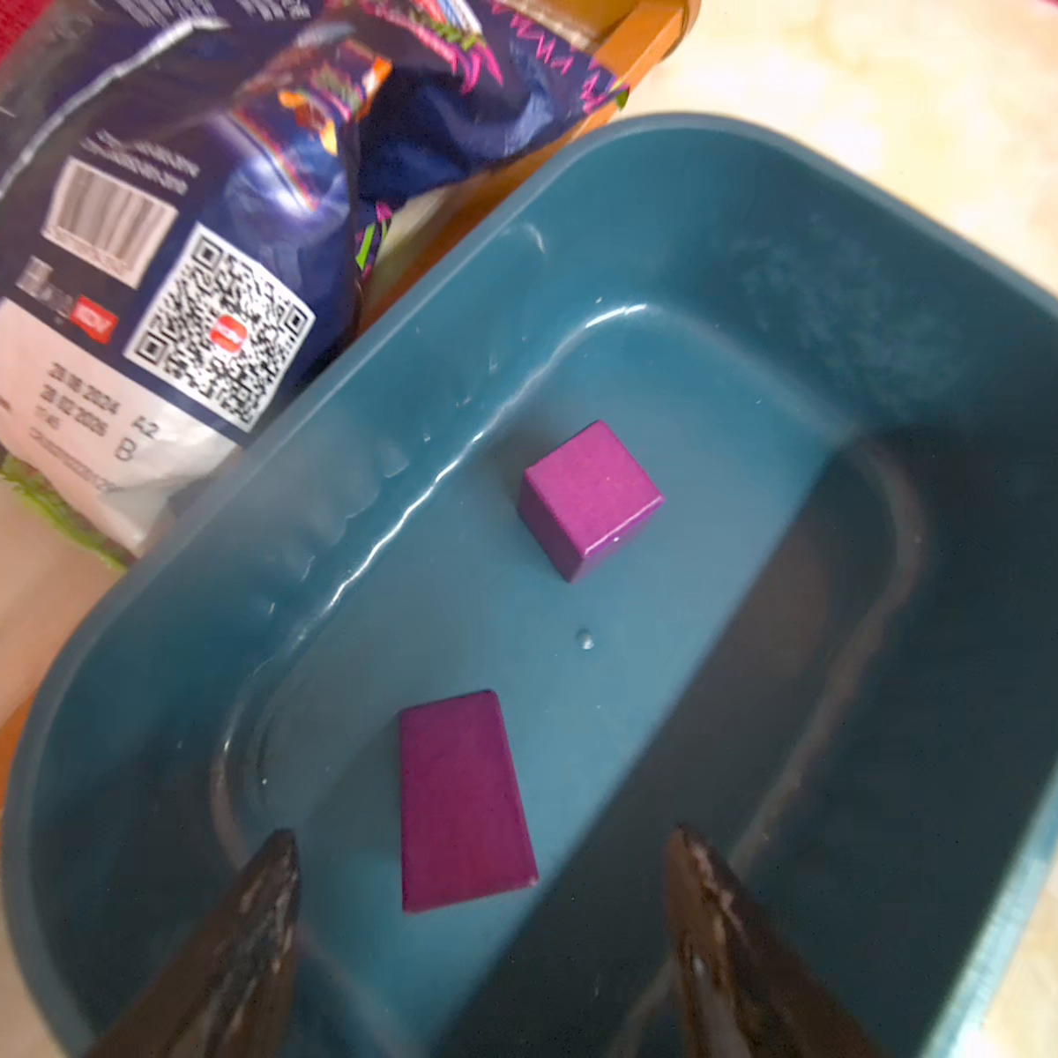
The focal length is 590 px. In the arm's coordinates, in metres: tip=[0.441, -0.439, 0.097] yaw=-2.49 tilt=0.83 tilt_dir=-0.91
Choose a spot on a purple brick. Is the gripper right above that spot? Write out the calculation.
Purple brick: at (460, 799)
Spot straight below the gripper: (478, 823)
Error right in the picture ≈ -0.004 m
Error up in the picture ≈ 0.004 m
Picture right, in the arm's axes = (cos(yaw), sin(yaw)) = (cos(-2.49), sin(-2.49)) = (-0.795, -0.606)
Picture up, in the arm's axes = (-sin(yaw), cos(yaw)) = (0.606, -0.795)
Move = error right × picture right + error up × picture up = -0.004 × (-0.795, -0.606) + 0.004 × (0.606, -0.795) = (0.006, -0.001) m
New position = tip + move = (0.441, -0.439) + (0.006, -0.001) = (0.447, -0.440) m
Length of the move = √(0.006² + (-0.001)²) = 0.006 m
Lined up (within 0.02 m)? 0.006 < 0.02, so yes
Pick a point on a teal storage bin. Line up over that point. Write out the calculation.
Teal storage bin: at (866, 626)
Spot straight below the gripper: (478, 823)
Error right in the picture ≈ 0.118 m
Error up in the picture ≈ 0.049 m
Picture right, in the arm's axes = (cos(yaw), sin(yaw)) = (cos(-2.49), sin(-2.49)) = (-0.795, -0.606)
Picture up, in the arm's axes = (-sin(yaw), cos(yaw)) = (0.606, -0.795)
Move = error right × picture right + error up × picture up = 0.118 × (-0.795, -0.606) + 0.049 × (0.606, -0.795) = (-0.064, -0.110) m
New position = tip + move = (0.441, -0.439) + (-0.064, -0.110) = (0.377, -0.549) m
Length of the move = √((-0.064)² + (-0.110)²) = 0.127 m
Lined up before the move (within 0.02 m)? 0.127 ≥ 0.02, so no
